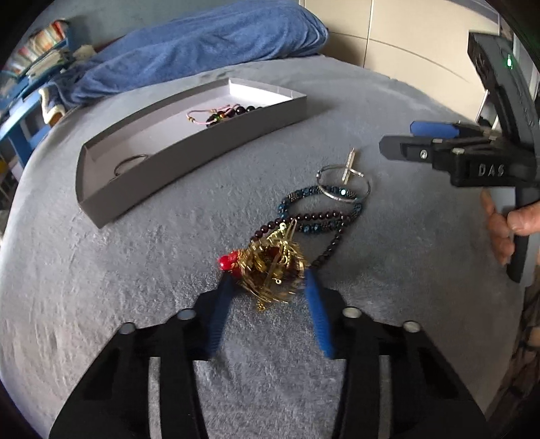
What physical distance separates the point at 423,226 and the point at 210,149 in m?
0.214

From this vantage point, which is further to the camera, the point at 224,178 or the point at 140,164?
the point at 224,178

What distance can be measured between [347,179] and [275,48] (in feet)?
2.863

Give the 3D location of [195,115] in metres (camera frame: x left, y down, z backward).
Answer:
(0.119, -0.171, -0.283)

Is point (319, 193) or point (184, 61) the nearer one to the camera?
point (319, 193)

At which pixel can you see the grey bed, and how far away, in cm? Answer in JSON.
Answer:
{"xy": [135, 270], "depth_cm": 12.7}

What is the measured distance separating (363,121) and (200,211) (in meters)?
0.280

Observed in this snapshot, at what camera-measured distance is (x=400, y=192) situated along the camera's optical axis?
0.176m

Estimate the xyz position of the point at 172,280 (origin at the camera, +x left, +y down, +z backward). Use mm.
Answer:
(65, 38, -124)

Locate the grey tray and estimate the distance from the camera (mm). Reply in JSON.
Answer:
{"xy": [189, 155], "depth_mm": 177}

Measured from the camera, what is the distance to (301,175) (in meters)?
0.187

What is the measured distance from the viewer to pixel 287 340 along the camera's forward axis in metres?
0.102

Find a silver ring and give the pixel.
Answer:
(344, 185)

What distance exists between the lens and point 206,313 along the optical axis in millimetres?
79

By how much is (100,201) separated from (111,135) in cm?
19.0

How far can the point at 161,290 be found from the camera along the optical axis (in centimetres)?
11.9

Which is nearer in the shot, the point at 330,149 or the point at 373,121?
the point at 330,149

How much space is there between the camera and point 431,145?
98 millimetres

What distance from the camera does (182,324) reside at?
0.069 meters

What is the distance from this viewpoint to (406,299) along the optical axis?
0.111 metres
